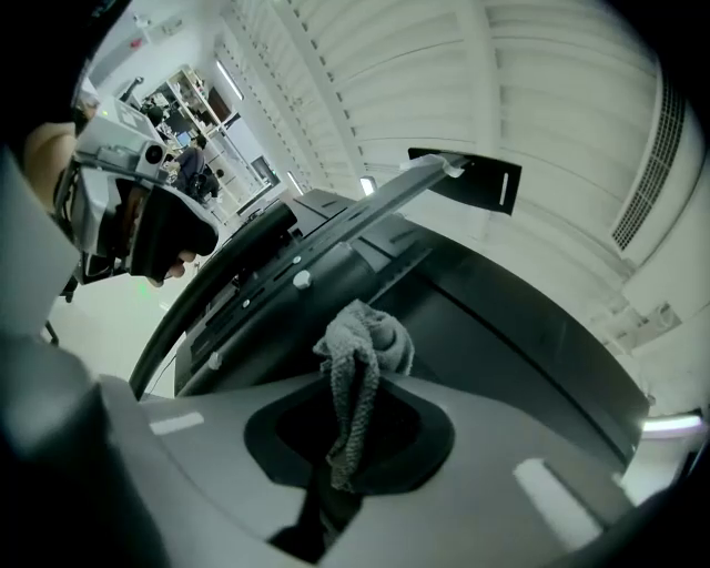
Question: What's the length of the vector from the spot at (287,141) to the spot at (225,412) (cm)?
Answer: I'd say 516.9cm.

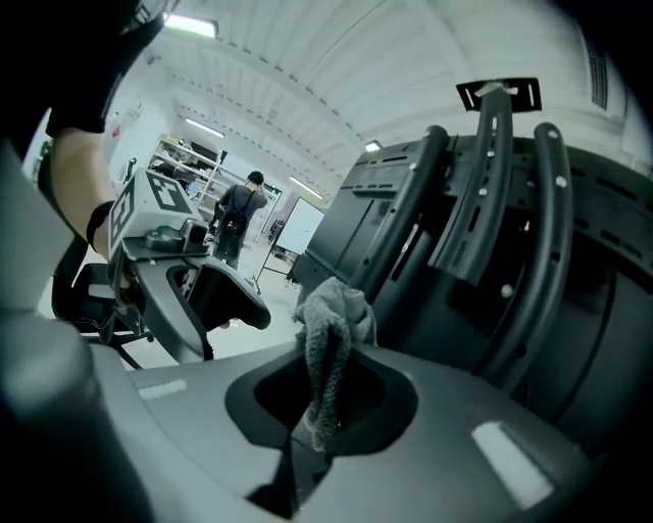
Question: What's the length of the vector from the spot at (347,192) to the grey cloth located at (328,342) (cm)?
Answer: I'd say 64.2cm.

